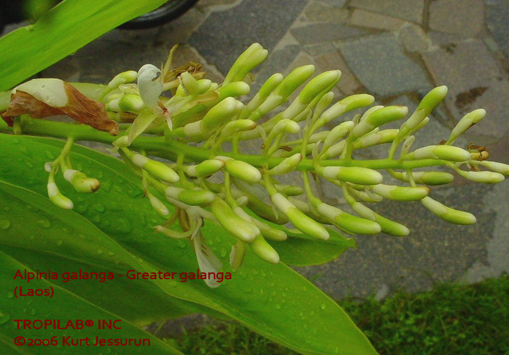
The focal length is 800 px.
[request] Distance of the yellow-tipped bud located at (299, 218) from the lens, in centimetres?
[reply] 24.5 cm
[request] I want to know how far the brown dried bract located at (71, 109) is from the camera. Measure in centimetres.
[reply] 23.4 cm
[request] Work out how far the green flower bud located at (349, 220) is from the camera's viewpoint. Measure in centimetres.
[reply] 24.4 cm
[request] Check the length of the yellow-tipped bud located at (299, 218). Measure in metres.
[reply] 0.022 m
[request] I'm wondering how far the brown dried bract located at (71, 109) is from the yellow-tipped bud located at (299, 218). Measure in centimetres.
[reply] 7.5 cm
